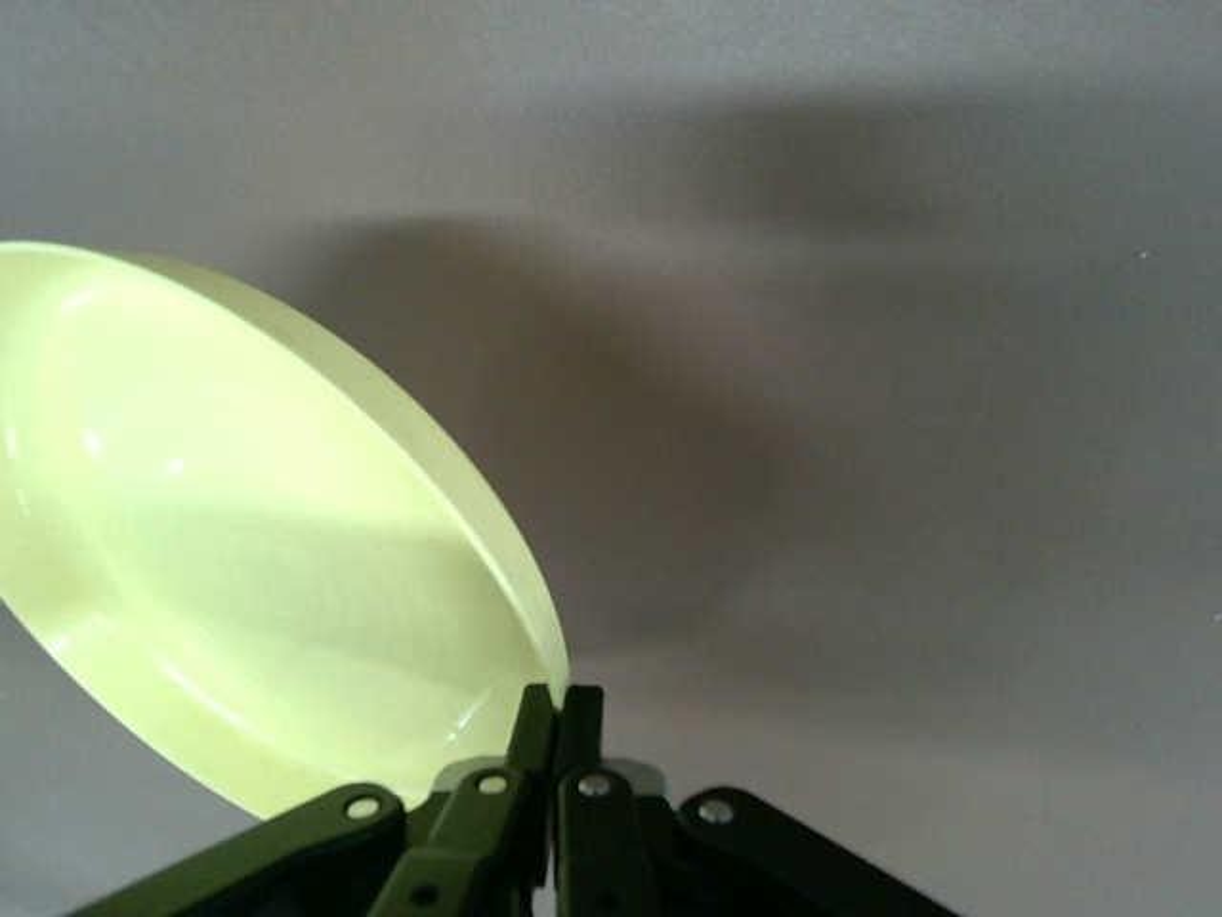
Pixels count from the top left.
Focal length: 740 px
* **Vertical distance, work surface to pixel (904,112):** 0.0 cm
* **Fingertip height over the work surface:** 12.3 cm
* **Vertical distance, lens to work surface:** 23.6 cm
